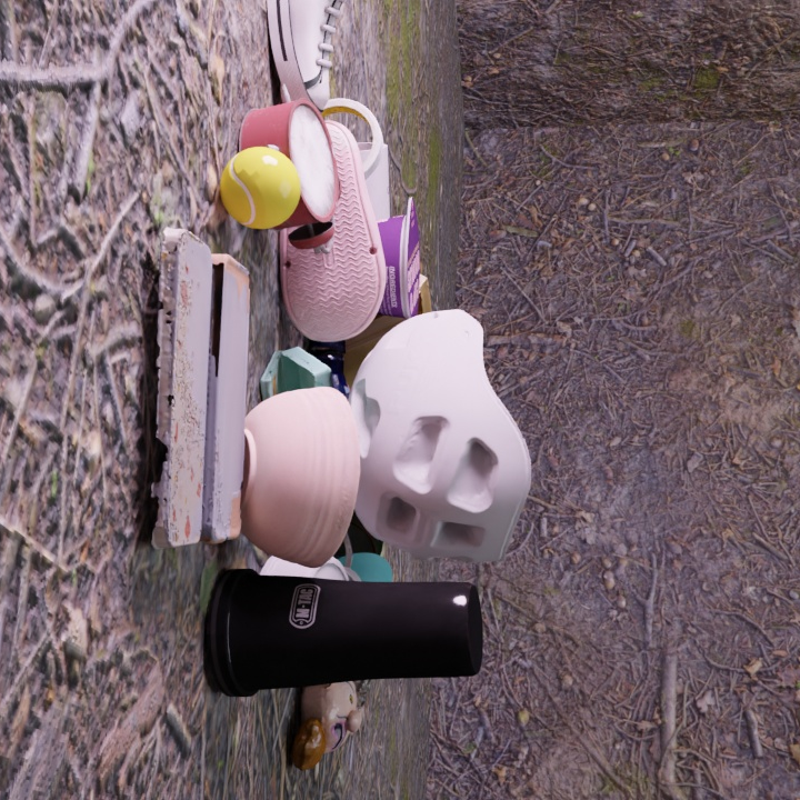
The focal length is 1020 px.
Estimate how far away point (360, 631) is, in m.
0.778
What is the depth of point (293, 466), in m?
0.798
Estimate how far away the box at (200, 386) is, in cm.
73.4
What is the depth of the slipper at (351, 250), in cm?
102.7
